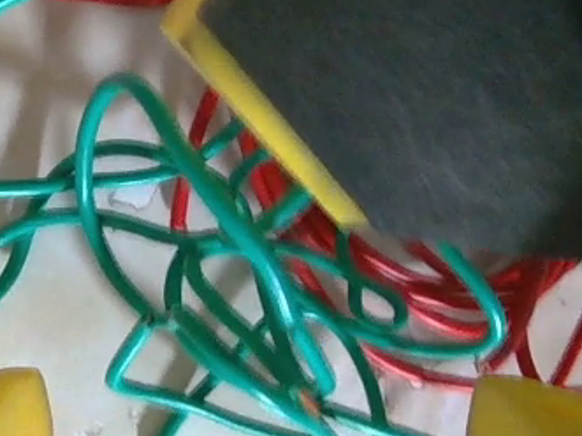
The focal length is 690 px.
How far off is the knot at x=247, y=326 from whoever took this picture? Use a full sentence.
The image puts the knot at x=247, y=326 at a depth of 128 millimetres.
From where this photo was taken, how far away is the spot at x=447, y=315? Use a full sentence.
The distance from the camera to the spot at x=447, y=315 comes out to 163 millimetres.
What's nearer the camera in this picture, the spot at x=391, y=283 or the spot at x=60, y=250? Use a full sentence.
Comparing the spot at x=391, y=283 and the spot at x=60, y=250, the smaller distance from the camera belongs to the spot at x=60, y=250.
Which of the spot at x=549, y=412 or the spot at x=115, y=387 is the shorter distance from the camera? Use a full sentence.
From the camera's viewpoint, the closer of the spot at x=549, y=412 and the spot at x=115, y=387 is the spot at x=549, y=412.
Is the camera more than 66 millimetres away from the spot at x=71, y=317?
yes
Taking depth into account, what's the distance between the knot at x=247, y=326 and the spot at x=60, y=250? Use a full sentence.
From the knot at x=247, y=326 to the spot at x=60, y=250 it is 39 millimetres.
